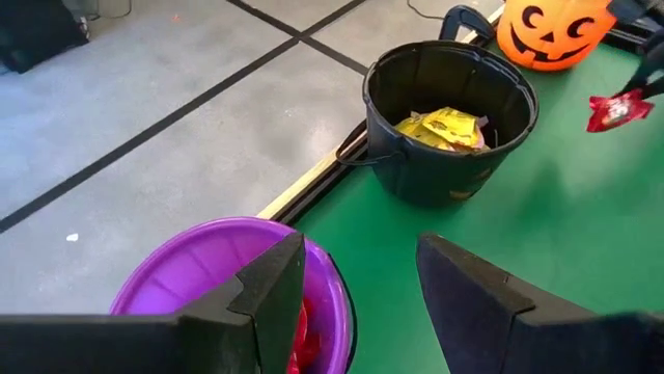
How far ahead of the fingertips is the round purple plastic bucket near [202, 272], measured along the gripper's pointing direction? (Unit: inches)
5.9
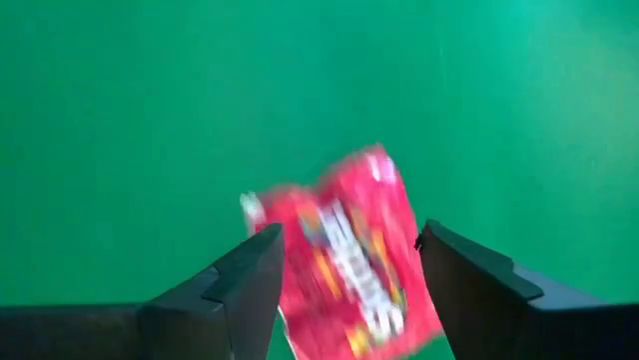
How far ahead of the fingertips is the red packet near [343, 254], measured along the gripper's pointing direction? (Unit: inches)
0.9
